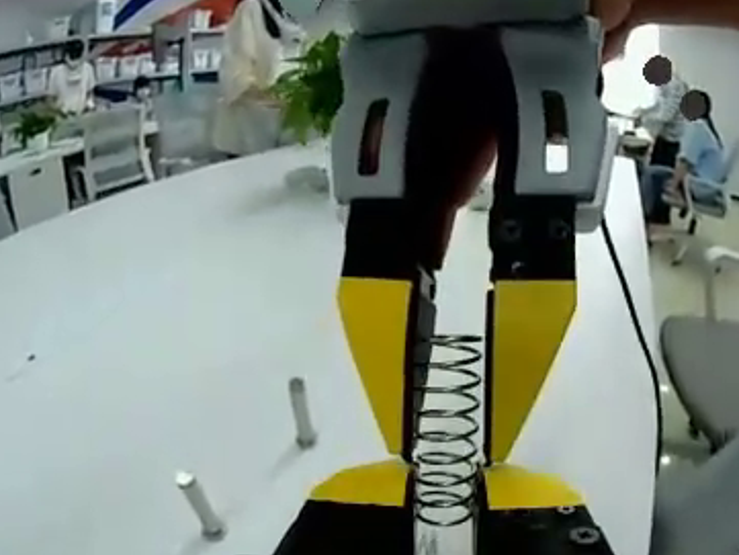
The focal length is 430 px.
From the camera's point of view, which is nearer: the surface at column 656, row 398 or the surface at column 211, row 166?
The surface at column 656, row 398
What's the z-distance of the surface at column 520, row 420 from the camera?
96 millimetres
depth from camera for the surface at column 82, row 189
2486 millimetres
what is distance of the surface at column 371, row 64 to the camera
126 millimetres
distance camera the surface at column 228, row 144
1537 millimetres
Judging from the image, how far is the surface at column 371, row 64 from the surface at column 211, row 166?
1239 millimetres
